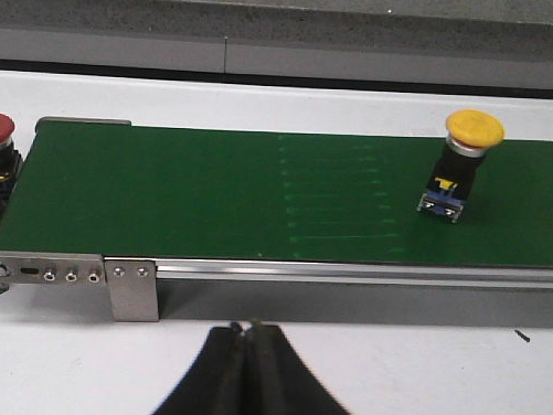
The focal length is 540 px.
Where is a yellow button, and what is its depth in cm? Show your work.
Pixel: (475, 128)
Endpoints: (447, 128), (503, 128)
Size in pixels = 503 − 447 = 56 px
Real size ≈ 3.6 cm
Distance from the camera = focal length × real size / size in pixels = 540 × 3.6 / 56 = 34.7 cm
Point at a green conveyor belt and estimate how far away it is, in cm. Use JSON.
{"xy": [104, 189], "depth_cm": 40.5}
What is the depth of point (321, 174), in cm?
43.3
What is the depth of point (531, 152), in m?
0.471
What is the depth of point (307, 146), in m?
0.459
